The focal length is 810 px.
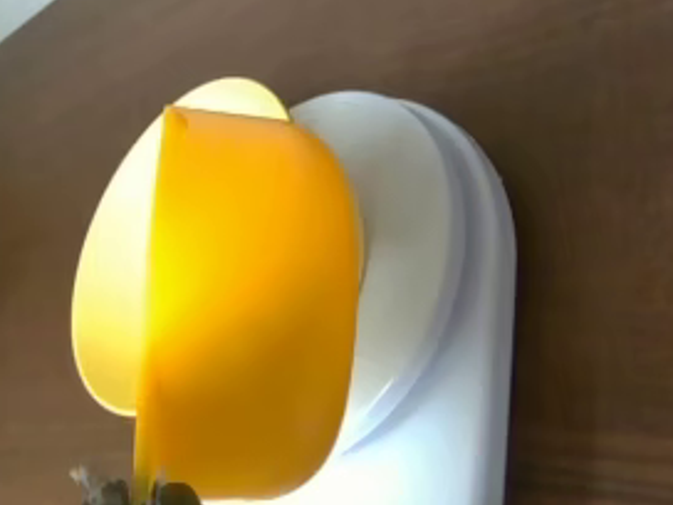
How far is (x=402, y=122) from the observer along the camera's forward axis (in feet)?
0.93

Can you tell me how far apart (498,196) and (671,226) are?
4.9 cm

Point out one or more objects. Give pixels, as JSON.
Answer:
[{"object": "yellow scoop", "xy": [233, 318]}]

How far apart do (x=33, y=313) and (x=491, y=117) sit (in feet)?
1.08

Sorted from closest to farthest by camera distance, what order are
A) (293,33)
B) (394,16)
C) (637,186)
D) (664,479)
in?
(664,479)
(637,186)
(394,16)
(293,33)

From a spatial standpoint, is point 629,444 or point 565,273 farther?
point 565,273

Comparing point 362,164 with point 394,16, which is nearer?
point 362,164

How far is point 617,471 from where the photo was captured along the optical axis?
0.24 metres

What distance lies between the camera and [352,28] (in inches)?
15.15

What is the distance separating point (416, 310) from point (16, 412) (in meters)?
0.32

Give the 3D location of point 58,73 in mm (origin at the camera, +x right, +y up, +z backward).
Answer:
(-228, 149, -631)

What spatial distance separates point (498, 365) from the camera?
25.3 cm

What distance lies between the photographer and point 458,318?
257mm

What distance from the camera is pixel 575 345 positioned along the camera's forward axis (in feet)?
0.85

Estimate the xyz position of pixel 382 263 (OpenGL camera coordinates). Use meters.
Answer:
(0.013, -0.003, -0.264)

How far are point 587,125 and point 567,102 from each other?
1.3 cm

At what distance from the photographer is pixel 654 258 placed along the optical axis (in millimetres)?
253

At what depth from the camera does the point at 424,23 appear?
35.3 cm
